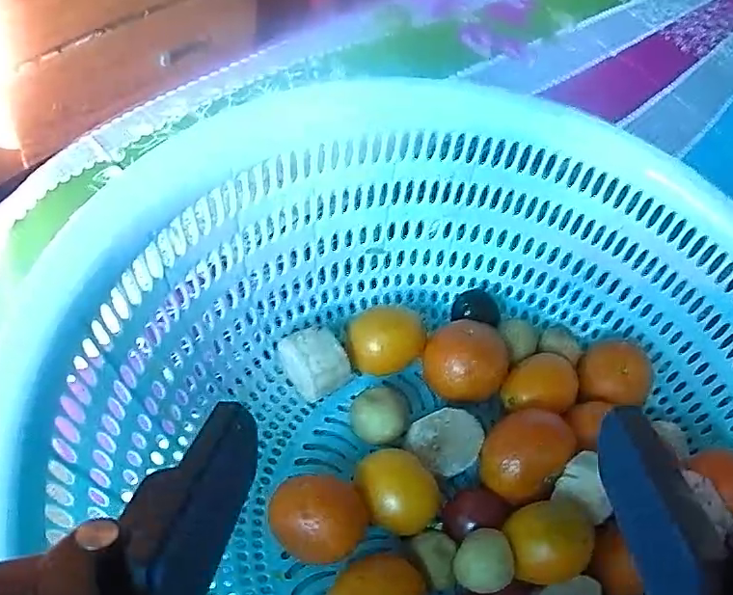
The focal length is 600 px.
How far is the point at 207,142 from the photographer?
201 mm

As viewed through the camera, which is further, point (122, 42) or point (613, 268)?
point (122, 42)

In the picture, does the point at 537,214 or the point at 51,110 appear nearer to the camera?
the point at 537,214

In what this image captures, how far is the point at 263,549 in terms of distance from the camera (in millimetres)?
228

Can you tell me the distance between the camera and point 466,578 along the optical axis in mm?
202

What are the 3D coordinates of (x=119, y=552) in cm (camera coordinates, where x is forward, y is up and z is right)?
(7.4, -3.6, -3.6)

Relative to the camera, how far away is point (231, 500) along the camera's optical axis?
0.100 meters

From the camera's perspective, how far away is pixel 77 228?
169mm

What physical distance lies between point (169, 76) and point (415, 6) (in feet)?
2.262

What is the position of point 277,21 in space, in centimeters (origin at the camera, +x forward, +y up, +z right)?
(125.2, 63.0, -21.5)

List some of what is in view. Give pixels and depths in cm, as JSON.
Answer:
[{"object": "round light-blue perforated basket", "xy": [331, 110], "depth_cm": 22.8}]

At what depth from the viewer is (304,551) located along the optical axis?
0.690ft

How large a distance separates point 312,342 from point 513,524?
0.114 meters

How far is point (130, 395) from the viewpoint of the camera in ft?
0.642

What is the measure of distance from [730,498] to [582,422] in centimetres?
8.0

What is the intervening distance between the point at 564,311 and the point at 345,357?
0.130 m

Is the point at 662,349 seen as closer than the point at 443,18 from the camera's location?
Yes

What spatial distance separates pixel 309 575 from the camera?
0.226 m
